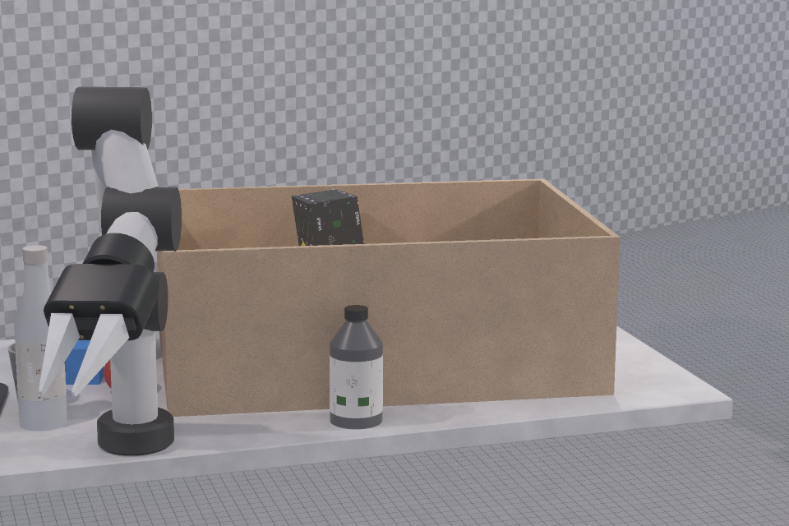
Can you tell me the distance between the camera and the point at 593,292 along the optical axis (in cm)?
219.4

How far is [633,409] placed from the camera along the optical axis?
218.0 centimetres

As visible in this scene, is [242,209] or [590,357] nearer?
[590,357]

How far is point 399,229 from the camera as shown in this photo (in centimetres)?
253.5

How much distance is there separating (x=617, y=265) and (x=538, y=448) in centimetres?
208.8

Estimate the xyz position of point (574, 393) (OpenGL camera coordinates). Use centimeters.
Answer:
(24.2, -17.6, -222.4)

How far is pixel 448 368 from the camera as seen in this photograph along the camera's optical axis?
218.6cm

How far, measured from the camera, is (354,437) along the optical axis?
2069mm

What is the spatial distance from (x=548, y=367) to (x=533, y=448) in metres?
2.05

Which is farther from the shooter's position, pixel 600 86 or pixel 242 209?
pixel 600 86

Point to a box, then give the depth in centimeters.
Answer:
[327, 219], 225.2 centimeters

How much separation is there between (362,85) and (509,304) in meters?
3.60

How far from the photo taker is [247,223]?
98.16 inches

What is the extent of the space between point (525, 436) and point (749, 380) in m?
2.77

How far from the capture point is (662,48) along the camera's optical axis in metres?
6.52

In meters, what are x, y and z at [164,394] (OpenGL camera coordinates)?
(-0.311, -0.177, -2.228)

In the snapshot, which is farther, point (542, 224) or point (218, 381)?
point (542, 224)

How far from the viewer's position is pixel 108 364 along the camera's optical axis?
2.21 metres
